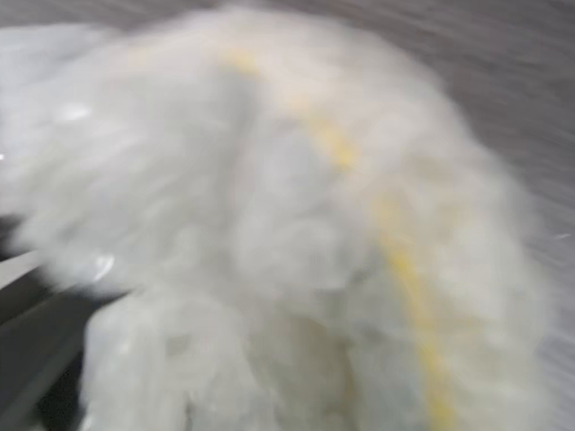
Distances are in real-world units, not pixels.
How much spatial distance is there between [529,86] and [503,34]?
0.048 feet

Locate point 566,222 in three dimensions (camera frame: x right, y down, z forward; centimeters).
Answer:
(7.5, 0.1, 12.0)

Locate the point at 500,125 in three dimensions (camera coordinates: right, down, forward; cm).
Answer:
(5.7, -2.4, 11.6)

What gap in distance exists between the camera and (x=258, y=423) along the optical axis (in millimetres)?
97

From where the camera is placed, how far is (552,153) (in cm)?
11.5

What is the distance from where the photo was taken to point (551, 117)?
0.113m

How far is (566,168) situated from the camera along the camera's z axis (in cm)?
11.6

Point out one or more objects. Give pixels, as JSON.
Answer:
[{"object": "plastic bag", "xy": [407, 271]}]

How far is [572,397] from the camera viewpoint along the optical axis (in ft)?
0.442

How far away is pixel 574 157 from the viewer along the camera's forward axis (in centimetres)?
11.4

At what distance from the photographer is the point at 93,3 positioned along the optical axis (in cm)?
13.5

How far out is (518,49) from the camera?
10.9 cm
